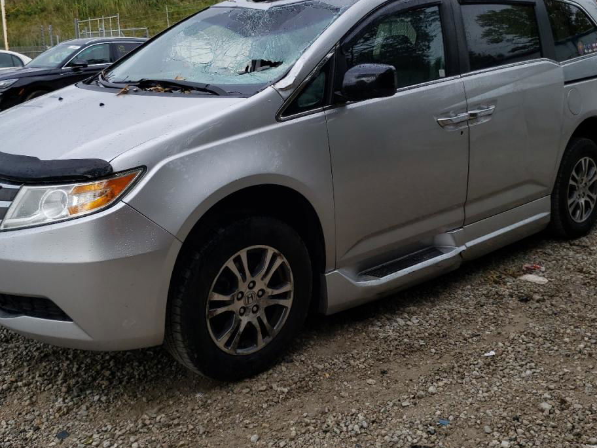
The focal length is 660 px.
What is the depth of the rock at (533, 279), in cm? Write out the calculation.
Opposite edges: (521, 276), (548, 282)
Physical size ≈ 17.6 cm
Apparent size = √((548 − 521)² + (282 − 276)²) = 28 px
Distance = focal length × physical size ÷ apparent size = 660 × 17.6 ÷ 28 = 414.9 cm
